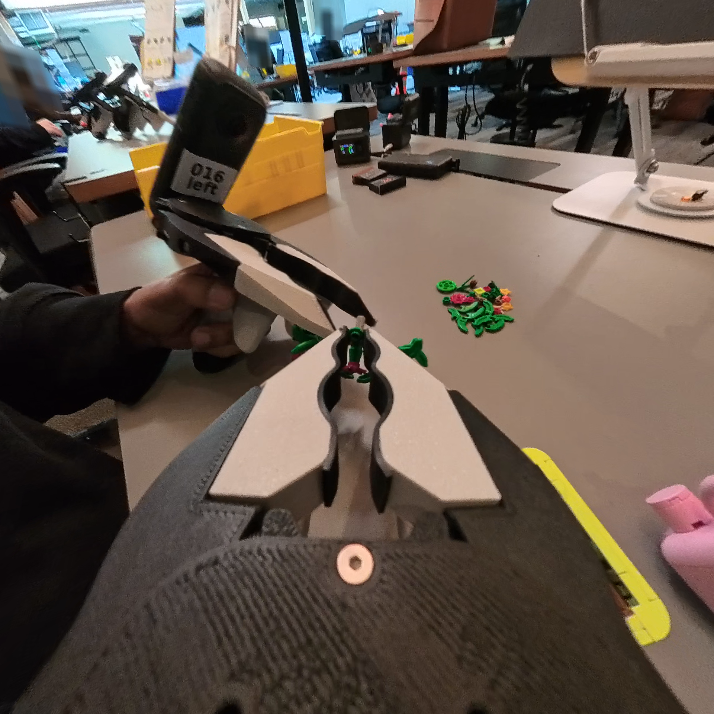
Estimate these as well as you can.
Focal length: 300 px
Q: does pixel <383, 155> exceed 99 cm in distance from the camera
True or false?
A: false
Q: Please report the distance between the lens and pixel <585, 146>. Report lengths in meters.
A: Pixel <585, 146> sits about 1.598 m away.
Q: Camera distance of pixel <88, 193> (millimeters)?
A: That's 582 mm.
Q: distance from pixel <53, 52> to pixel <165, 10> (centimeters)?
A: approx 413.4 cm
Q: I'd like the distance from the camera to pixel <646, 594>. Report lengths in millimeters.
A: The depth is 96 mm.
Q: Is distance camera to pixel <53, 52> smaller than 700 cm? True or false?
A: true
